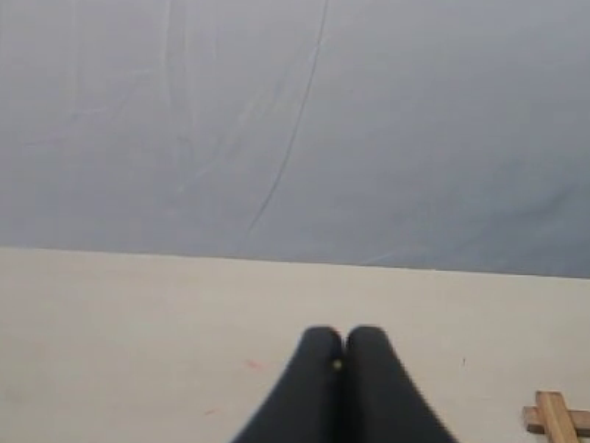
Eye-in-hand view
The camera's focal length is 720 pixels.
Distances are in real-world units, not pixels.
### Now find how far the spot at (12,72) is from the spot at (330,217).
14.8 inches

### Find the depth of the spot at (330,217).
32.7 inches

### How far apart, point to point, are the spot at (586,406) and the spot at (211,28)?
20.6 inches

### Straight-line distance, the spot at (399,27) to the spot at (9,230)?
18.9 inches

### Can you tell how far the spot at (240,169) is from the camera?
32.1 inches

### Of the spot at (12,72) and the spot at (586,406), which sits deeper in the scene?
The spot at (12,72)

### What's the distance from my viewpoint to the spot at (211,28)?
30.7 inches

### Is the spot at (399,27) at less than 10 inches from the camera? Return a boolean.
False

